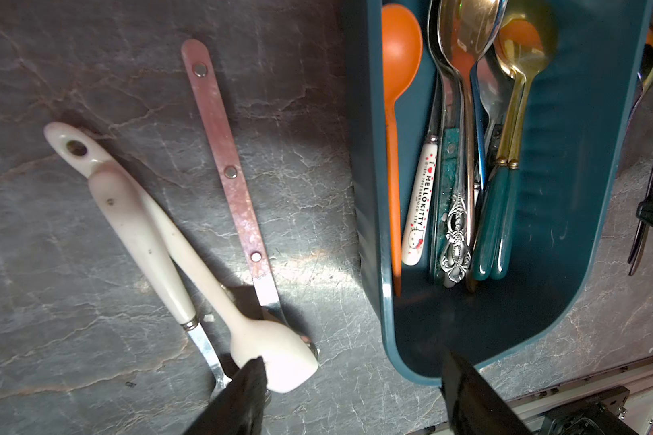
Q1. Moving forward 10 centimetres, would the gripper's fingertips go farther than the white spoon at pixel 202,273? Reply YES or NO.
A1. YES

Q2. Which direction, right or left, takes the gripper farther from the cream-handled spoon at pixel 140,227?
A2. right

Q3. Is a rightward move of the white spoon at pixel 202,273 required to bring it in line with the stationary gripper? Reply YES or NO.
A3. YES

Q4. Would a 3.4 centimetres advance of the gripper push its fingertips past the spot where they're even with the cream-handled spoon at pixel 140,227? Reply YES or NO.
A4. NO

